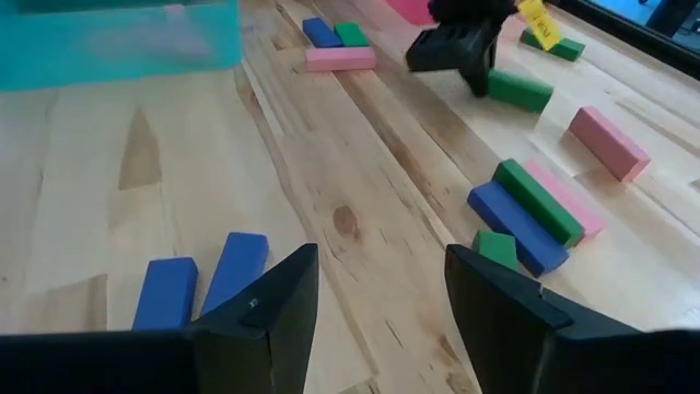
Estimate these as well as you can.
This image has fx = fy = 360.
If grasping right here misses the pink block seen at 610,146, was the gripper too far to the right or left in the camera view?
left
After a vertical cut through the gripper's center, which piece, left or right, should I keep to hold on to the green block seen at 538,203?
right
